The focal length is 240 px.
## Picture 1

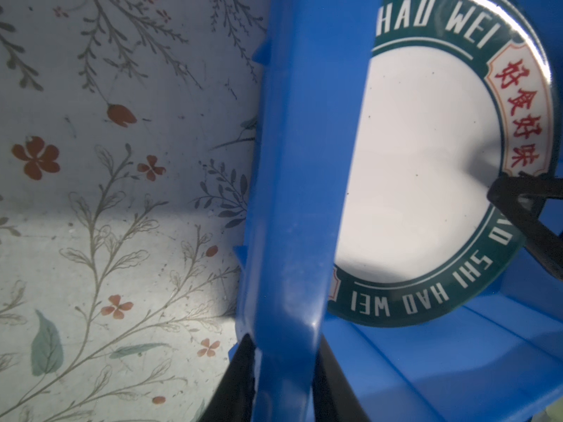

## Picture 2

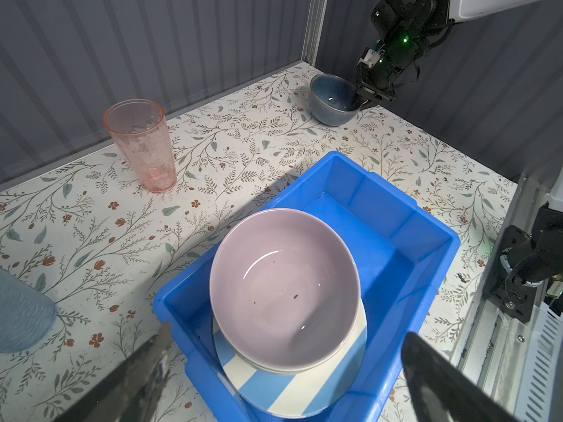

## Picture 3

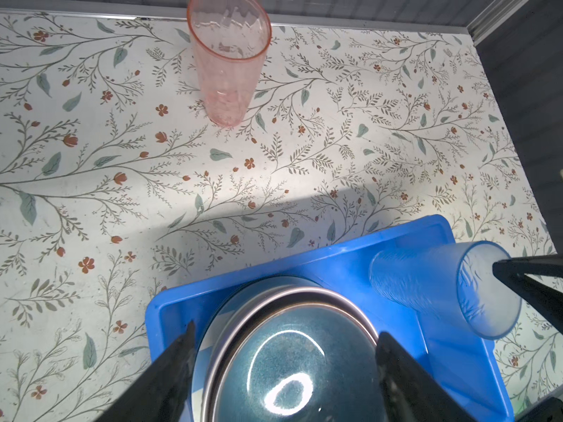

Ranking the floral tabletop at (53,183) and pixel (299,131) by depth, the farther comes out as pixel (299,131).
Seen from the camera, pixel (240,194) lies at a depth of 34.7 cm.
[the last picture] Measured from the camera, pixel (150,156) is 32.5 cm away.
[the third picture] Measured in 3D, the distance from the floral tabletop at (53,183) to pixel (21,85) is 12.9 cm.
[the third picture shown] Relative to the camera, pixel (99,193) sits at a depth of 30.0 cm.
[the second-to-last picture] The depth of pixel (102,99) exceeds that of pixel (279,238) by 19.8 cm.
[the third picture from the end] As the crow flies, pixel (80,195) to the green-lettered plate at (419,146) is 19.6 cm.
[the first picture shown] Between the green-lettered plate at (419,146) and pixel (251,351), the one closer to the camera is pixel (251,351).
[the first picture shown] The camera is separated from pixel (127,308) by 13.6 cm.
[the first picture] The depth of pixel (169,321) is 14.7 cm.
